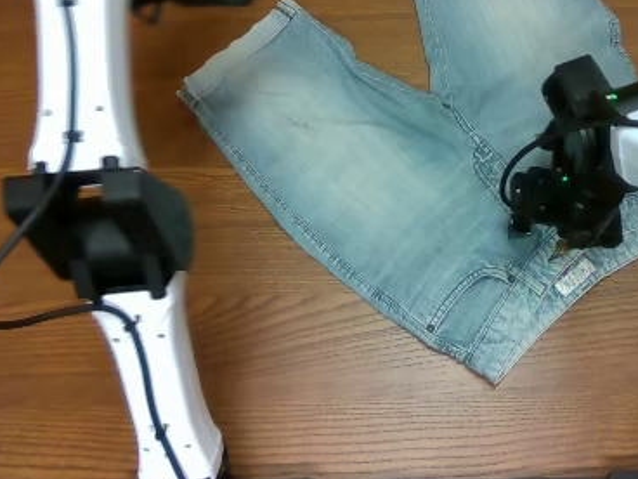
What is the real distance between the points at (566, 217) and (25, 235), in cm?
49.1
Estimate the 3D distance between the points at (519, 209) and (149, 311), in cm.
38.4
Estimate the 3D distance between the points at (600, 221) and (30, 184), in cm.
53.1
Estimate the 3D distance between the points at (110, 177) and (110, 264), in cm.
9.0
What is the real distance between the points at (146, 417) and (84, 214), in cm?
17.7
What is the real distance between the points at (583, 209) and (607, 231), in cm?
5.0
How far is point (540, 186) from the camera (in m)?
0.816
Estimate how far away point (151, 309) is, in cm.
59.7
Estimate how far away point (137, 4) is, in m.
0.783
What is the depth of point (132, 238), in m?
0.551
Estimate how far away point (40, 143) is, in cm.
52.5
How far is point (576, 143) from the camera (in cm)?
68.5
